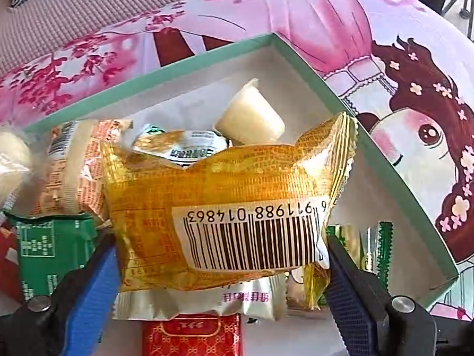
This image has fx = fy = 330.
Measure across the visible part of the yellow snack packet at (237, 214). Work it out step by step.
Actual span ~ 4.4 cm
Endpoints: (229, 149), (246, 280)
Span in the image = sqrt((246 - 229)**2 + (280 - 149)**2) = 132 px
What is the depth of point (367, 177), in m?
0.199
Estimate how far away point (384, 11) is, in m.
0.305
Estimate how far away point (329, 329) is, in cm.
15.4
